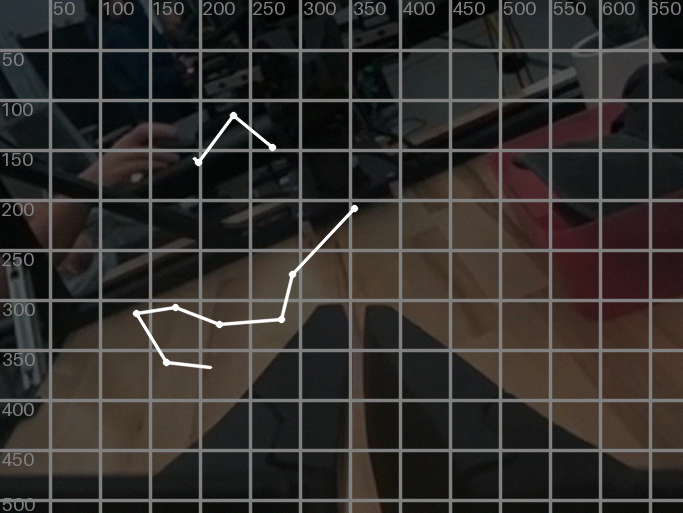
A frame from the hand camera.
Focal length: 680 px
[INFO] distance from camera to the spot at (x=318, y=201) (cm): 76.2
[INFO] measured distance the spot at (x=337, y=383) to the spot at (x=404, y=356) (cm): 1.2
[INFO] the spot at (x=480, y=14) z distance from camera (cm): 106.4
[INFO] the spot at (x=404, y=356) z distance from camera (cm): 8.6
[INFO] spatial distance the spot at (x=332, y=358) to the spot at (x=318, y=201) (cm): 68.3
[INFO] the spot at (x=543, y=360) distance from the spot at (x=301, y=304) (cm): 25.0
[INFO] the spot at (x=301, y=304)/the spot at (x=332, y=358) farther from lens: spot at (x=301, y=304)
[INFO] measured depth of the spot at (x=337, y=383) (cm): 7.7
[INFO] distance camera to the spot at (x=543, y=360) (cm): 40.7
